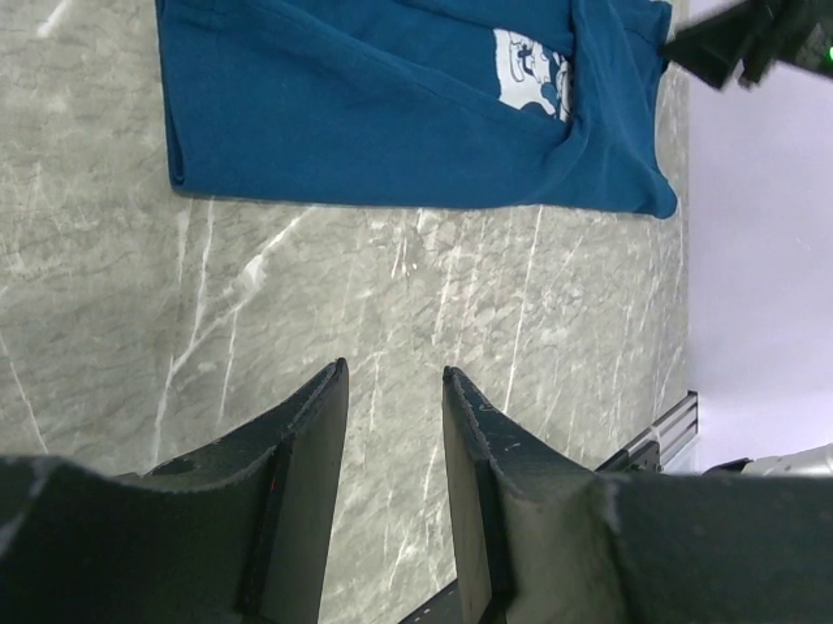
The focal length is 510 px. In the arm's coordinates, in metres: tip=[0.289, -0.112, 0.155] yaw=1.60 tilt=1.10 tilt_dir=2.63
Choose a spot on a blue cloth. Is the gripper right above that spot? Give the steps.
Blue cloth: at (366, 103)
Spot straight below the gripper: (196, 347)
Offset right in the picture ~ 0.095 m
Offset up in the picture ~ 0.145 m
Picture right, in the arm's axes = (cos(yaw), sin(yaw)) = (cos(1.60), sin(1.60)) = (-0.029, 1.000)
Picture up, in the arm's axes = (-sin(yaw), cos(yaw)) = (-1.000, -0.029)
Move = offset right * picture right + offset up * picture up = 0.095 * (-0.029, 1.000) + 0.145 * (-1.000, -0.029) = (-0.148, 0.091) m
Goal = tip + move = (0.289, -0.112) + (-0.148, 0.091) = (0.141, -0.021) m
Distance to move = sqrt((-0.148)**2 + 0.091**2) = 0.174 m
Lined up (within 0.02 m)? 0.174 >= 0.02, so no
